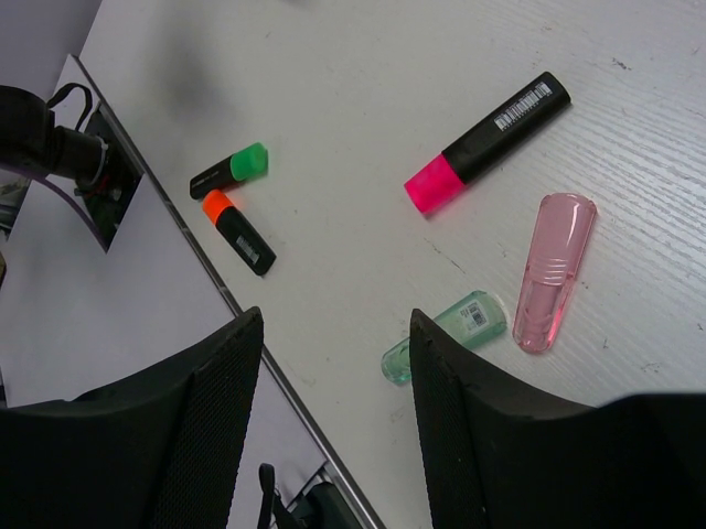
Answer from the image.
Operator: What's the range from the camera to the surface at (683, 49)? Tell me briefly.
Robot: Estimated at 0.211 m.
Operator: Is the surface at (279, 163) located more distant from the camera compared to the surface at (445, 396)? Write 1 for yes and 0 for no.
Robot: 1
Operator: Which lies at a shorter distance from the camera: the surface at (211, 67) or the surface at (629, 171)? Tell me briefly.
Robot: The surface at (629, 171), it seems.
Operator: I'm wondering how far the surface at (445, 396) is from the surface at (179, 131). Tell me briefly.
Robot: About 0.488 m, straight-line.
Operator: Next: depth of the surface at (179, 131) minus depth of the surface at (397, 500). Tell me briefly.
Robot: About 0.215 m.
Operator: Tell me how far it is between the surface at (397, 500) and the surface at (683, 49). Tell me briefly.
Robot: Looks like 0.296 m.
